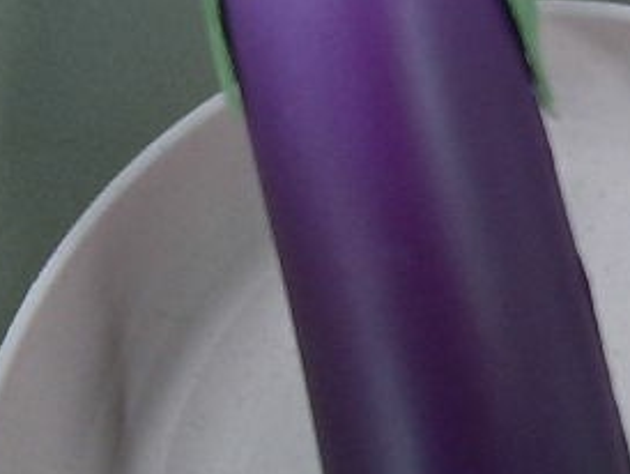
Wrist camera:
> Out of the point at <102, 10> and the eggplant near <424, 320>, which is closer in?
The eggplant near <424, 320> is the nearer one.
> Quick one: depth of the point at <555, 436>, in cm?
Roughly 11.9 cm from the viewpoint.
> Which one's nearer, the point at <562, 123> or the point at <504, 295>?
Pretty sure it's the point at <504, 295>.
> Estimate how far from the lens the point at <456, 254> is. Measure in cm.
The point at <456, 254> sits about 11.5 cm away.
